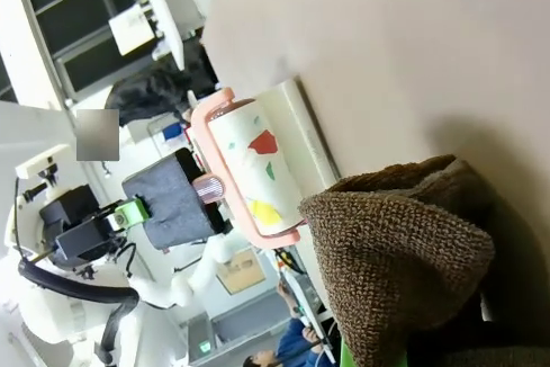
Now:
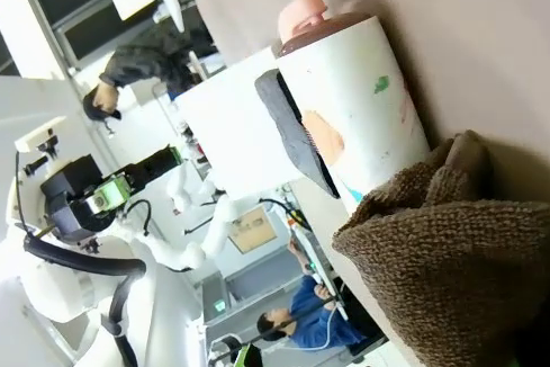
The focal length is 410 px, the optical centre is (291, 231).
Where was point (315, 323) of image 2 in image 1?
[302, 366]
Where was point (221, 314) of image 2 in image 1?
[206, 355]
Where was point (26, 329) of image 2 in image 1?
[11, 356]
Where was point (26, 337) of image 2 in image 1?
[10, 364]
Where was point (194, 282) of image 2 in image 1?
[179, 321]
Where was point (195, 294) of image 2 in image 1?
[180, 334]
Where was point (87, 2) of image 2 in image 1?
[88, 34]
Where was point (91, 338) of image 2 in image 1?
out of view
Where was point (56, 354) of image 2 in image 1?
out of view
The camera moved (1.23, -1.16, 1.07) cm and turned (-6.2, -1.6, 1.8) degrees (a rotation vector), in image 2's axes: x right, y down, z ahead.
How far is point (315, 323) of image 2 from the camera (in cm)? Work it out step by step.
Same point in image 1: (302, 366)
Lens distortion: small
With the camera's turn undone = (302, 366) rotated by (6.2, 1.6, -1.8) degrees = (316, 318)
Shift in y = 318 - 323 = -5 px, too small to triangulate
Estimated depth ≈ 276.7 cm
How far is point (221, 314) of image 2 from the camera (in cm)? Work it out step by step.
Same point in image 1: (206, 355)
Lens distortion: too large to triangulate
Estimated depth ≈ 593.0 cm
